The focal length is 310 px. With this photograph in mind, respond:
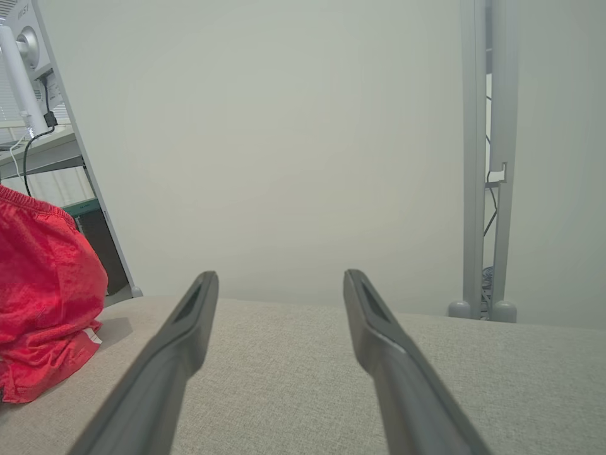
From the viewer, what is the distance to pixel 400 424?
0.201 feet

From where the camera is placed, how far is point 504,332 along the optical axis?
1.087ft

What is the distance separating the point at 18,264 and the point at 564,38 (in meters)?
0.777

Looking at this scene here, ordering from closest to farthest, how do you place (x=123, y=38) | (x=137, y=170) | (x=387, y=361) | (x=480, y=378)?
(x=387, y=361) → (x=480, y=378) → (x=123, y=38) → (x=137, y=170)

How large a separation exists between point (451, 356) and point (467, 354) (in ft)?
0.051

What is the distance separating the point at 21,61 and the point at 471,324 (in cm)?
141.1

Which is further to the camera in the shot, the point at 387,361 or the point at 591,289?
the point at 591,289

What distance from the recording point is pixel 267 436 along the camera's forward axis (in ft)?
0.733

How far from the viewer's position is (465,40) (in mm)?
503

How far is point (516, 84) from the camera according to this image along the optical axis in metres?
0.497

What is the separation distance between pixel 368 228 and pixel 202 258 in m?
0.445

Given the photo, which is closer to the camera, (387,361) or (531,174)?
(387,361)

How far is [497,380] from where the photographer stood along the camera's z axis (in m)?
0.257

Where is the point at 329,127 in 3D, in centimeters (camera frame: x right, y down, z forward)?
(4.7, -18.7, 60.6)

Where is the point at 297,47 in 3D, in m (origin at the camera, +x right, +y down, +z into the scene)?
(-0.013, -0.325, 0.587)

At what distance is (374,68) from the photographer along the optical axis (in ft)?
1.821

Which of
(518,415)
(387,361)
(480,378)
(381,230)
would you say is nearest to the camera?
(387,361)

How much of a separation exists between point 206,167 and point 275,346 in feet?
1.688

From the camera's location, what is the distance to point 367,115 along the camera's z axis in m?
0.579

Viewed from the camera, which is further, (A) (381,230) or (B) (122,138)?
(B) (122,138)

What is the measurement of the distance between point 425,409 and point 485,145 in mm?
570

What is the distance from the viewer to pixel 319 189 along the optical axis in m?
0.647

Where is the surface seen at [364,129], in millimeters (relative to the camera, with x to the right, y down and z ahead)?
(109, -176, 587)
